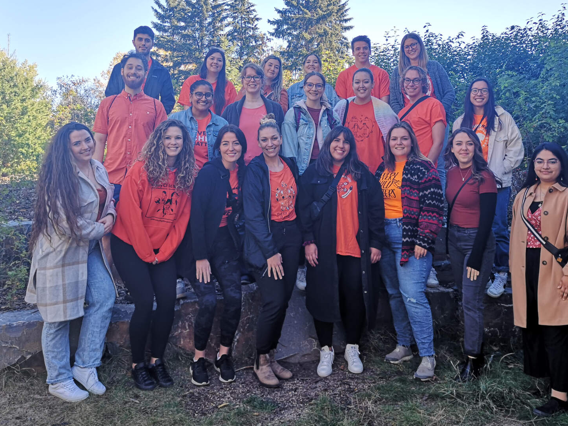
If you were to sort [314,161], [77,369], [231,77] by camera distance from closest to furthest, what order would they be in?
1. [77,369]
2. [314,161]
3. [231,77]

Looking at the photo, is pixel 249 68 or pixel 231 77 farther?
pixel 231 77

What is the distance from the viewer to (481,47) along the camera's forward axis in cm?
1086

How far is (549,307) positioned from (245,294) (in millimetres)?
2545

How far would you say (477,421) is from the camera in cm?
312

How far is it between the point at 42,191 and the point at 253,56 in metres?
27.0

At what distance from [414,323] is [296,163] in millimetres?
1773

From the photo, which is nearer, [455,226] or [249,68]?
[455,226]

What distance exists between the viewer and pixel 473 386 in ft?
11.4

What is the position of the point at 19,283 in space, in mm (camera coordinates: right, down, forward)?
(-2685, 714, 4870)

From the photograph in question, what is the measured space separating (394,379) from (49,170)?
318cm

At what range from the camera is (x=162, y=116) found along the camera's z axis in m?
4.80

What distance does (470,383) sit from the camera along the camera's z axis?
3.52 meters

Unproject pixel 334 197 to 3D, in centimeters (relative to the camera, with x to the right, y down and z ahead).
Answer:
(43, -13, 388)

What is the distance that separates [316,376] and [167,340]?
1.30m

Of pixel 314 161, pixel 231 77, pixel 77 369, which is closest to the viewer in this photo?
pixel 77 369

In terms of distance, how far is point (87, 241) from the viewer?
3.66 metres

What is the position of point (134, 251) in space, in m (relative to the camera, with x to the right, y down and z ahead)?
(-1.17, 0.30, 3.70)

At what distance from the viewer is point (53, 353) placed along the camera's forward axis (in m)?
3.59

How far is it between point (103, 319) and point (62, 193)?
3.35 ft

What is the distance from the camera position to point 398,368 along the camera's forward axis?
13.0 ft

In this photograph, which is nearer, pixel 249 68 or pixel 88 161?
pixel 88 161

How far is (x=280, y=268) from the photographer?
3.76 metres
